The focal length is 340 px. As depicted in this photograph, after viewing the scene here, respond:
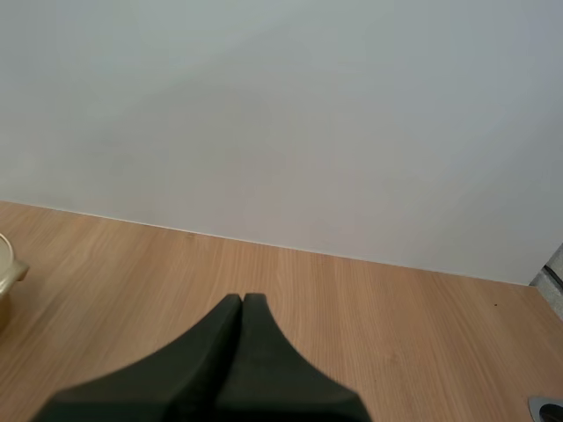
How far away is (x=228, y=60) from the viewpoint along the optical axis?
0.372m

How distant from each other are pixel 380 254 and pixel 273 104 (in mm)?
276

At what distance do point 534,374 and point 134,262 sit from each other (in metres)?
0.513

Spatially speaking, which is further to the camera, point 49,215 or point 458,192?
point 49,215

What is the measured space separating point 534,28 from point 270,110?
0.286m

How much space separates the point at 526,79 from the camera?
0.373 m

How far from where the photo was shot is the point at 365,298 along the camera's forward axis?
0.461 meters

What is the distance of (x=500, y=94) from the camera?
382mm

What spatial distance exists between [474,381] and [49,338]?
0.458 meters

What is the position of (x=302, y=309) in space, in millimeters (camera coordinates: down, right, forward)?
(119, 23, 428)

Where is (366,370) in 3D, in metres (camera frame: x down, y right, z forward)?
(0.172, 0.091, 0.372)

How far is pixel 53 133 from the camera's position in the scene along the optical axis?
42.8 centimetres

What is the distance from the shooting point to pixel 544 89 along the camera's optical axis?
0.378 metres

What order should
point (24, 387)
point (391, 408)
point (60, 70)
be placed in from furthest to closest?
point (60, 70)
point (391, 408)
point (24, 387)

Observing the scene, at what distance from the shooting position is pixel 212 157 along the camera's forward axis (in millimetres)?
439

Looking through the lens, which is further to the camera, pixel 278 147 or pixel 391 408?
pixel 278 147

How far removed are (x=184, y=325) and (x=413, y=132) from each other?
0.350m

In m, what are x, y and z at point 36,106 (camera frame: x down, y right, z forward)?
(-0.131, -0.300, 0.409)

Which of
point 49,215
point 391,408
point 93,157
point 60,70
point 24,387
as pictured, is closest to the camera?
point 24,387

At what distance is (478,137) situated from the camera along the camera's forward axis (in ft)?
1.347

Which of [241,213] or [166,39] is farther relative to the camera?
[241,213]

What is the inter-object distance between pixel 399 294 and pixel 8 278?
45.0cm

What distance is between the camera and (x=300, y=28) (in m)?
0.352
